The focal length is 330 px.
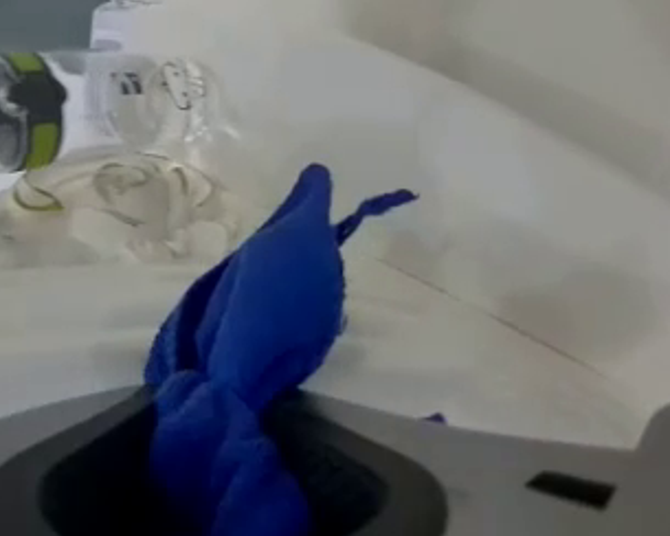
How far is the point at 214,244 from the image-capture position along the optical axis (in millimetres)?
170

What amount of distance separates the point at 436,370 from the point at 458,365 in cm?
1.3

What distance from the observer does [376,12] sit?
20.8 cm

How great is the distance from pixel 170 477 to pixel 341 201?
0.19 metres

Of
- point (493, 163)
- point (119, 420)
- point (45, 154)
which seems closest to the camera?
point (119, 420)

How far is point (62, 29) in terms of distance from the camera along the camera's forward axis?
3.202 ft

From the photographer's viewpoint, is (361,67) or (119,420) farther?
(361,67)

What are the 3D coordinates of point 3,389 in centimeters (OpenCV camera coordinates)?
(-8.9, 4.0, 6.1)

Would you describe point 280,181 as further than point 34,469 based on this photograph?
Yes

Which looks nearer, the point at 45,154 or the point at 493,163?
the point at 45,154

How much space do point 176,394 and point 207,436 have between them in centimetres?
1.6

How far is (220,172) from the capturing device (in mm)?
225

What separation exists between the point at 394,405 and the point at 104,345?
0.369 feet

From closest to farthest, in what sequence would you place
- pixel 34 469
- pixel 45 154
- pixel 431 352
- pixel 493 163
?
1. pixel 34 469
2. pixel 45 154
3. pixel 431 352
4. pixel 493 163

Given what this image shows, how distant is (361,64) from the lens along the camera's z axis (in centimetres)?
20.0

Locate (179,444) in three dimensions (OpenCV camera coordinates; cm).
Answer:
(-3.8, 5.0, 8.0)

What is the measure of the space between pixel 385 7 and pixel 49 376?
285 millimetres

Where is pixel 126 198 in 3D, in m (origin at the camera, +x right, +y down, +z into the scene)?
(-0.109, -0.036, 0.150)

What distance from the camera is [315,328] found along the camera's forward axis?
0.349 feet

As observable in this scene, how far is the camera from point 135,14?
21.1 centimetres

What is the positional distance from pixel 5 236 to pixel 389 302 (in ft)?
0.64

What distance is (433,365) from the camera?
0.503ft

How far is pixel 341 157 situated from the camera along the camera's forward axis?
0.22m
